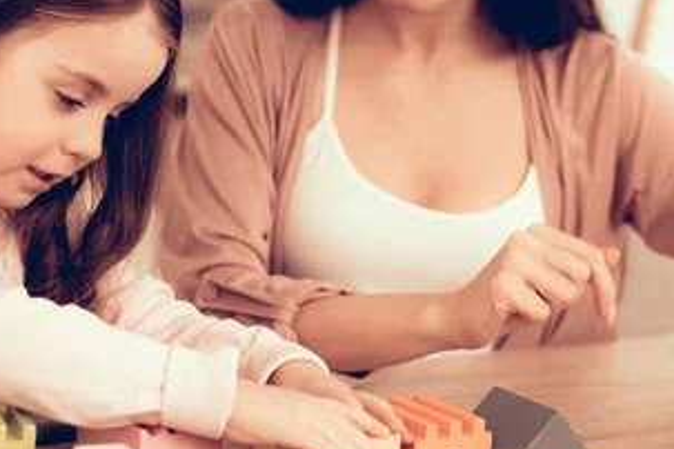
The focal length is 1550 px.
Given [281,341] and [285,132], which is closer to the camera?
[281,341]

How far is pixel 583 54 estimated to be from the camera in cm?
180

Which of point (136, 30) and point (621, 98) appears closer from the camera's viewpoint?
point (136, 30)

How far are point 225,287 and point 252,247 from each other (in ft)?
0.35

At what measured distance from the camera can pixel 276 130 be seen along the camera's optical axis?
1759 mm

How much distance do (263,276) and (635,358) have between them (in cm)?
41

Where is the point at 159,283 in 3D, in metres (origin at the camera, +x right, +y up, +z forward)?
(-0.17, -0.06, 1.45)

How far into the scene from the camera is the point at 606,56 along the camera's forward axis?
1791 millimetres

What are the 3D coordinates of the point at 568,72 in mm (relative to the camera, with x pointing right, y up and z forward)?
(264, 174, 1783)

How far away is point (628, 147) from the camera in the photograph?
5.87 ft

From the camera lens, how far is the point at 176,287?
1.65m

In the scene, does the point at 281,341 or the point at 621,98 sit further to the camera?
the point at 621,98

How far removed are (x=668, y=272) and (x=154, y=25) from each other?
1285 mm

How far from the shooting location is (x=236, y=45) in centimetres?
176

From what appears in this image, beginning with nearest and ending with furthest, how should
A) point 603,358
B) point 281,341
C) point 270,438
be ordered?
point 270,438 → point 281,341 → point 603,358

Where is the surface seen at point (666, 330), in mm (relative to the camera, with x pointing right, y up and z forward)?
(508, -163, 2429)

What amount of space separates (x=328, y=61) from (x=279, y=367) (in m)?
0.58

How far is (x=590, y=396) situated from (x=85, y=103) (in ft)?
1.84

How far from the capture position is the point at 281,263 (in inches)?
69.1

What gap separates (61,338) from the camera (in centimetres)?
109

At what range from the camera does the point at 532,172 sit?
68.7 inches

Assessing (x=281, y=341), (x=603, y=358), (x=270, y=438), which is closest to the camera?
(x=270, y=438)

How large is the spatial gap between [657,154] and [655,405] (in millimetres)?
393
